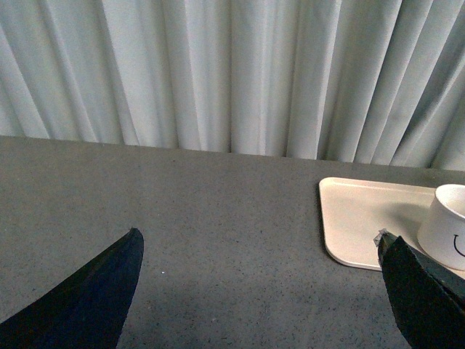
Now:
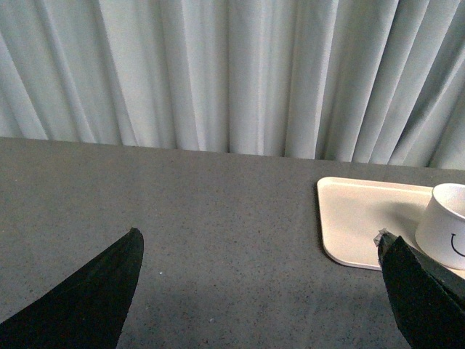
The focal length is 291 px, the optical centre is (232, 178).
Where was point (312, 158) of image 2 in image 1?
[314, 158]
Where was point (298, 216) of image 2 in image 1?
[300, 216]
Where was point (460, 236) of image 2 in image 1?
[462, 237]
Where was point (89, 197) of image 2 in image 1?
[91, 196]
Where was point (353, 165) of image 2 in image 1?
[355, 166]
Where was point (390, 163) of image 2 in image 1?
[392, 164]
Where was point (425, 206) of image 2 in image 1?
[427, 206]
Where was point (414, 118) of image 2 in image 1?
[416, 119]
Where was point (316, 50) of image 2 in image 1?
[319, 50]
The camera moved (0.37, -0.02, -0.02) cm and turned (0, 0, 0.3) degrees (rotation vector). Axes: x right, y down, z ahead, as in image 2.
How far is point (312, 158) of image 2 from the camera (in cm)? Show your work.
Match in image 1: (314, 158)
Lens distortion: small
With the camera's turn undone = (314, 158) rotated by (0, 0, -0.3) degrees = (314, 158)
Shift in x = 314 - 312 = 2 px, too small to triangulate
Depth by eye ≈ 67.2 cm
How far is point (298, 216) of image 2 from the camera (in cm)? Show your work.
Match in image 1: (300, 216)
Lens distortion: small
With the camera's turn undone = (300, 216) rotated by (0, 0, -0.3) degrees = (300, 216)
Shift in x = 300 - 298 = 2 px, too small to triangulate
Depth by eye ≈ 48.5 cm
